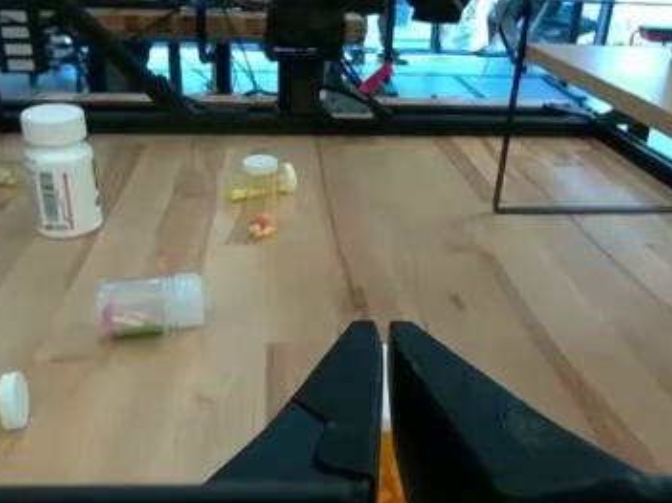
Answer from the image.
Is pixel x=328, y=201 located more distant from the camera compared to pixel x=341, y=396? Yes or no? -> Yes
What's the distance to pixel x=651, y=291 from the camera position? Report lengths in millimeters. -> Around 442 mm
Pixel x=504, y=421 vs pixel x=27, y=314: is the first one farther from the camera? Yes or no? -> No
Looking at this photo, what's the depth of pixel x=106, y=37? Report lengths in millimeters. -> Around 682 mm
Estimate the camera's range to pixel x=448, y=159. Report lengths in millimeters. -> Around 683 mm
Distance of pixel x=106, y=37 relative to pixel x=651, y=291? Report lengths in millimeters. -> Around 600 mm
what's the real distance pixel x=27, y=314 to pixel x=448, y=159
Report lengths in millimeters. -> Around 456 mm
